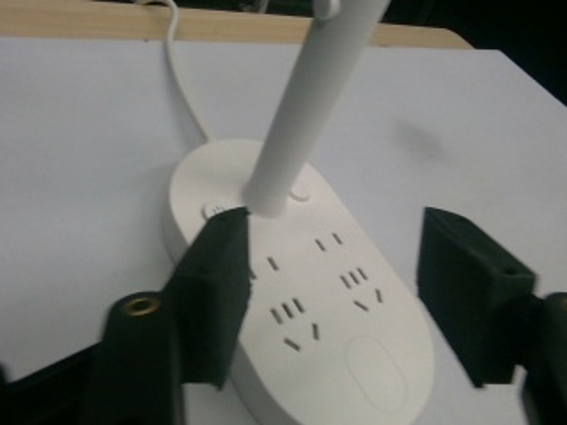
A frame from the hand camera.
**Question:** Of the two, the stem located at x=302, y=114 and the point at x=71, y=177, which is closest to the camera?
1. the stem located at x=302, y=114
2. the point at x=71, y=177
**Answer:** 1.

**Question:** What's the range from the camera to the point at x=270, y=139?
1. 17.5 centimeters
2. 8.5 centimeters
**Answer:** 1.

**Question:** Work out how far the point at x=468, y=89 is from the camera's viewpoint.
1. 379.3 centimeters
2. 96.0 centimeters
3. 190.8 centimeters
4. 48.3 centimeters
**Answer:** 4.

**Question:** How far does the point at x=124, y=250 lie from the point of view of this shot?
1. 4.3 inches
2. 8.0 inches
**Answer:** 2.

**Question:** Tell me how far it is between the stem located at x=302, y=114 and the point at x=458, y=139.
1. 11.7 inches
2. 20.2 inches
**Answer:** 1.

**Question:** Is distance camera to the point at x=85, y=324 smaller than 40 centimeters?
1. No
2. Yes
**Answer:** 2.

